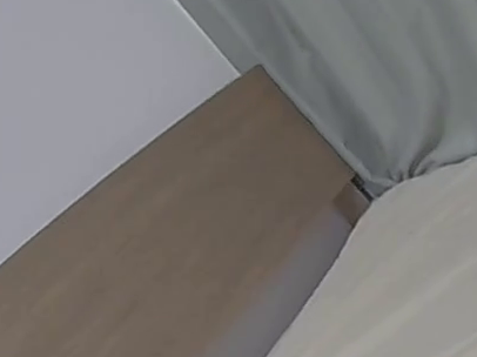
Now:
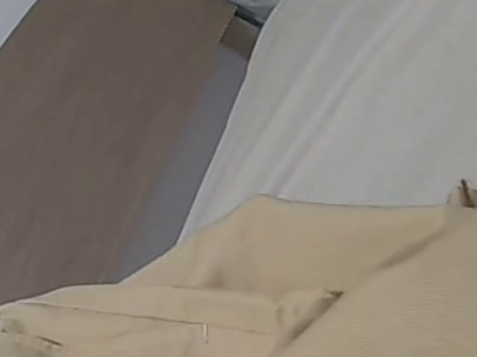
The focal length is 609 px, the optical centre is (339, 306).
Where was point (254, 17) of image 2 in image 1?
[367, 189]
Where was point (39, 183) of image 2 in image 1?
[151, 276]
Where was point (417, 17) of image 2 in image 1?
out of view
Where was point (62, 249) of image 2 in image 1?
[153, 342]
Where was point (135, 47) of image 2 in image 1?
[264, 182]
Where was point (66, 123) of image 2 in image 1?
[189, 230]
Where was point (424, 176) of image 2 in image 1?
out of view
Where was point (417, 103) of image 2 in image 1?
out of view
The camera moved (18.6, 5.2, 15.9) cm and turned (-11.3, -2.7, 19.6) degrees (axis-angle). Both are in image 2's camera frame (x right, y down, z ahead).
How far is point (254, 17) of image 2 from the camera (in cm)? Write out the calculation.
In image 1: (367, 189)
Lens distortion: too large to triangulate
Estimated depth ≈ 137.7 cm
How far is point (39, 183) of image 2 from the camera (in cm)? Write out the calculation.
In image 1: (151, 276)
Lens distortion: too large to triangulate
Estimated depth ≈ 102.7 cm
